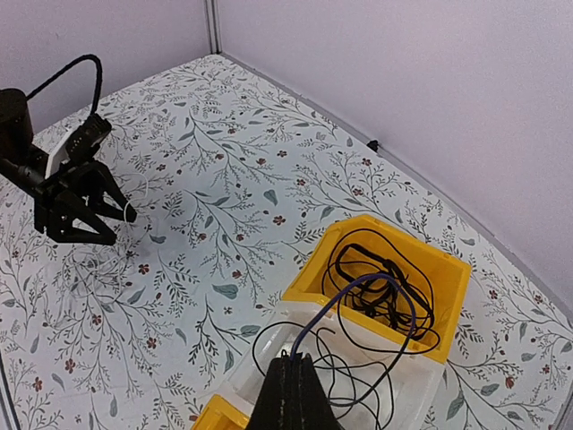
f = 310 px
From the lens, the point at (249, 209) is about 44 centimeters away.
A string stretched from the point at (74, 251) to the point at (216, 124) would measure 35 centimeters.
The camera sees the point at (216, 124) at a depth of 57 centimeters.
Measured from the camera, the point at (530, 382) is 27 centimeters away.
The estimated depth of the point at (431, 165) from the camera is 48 centimeters.
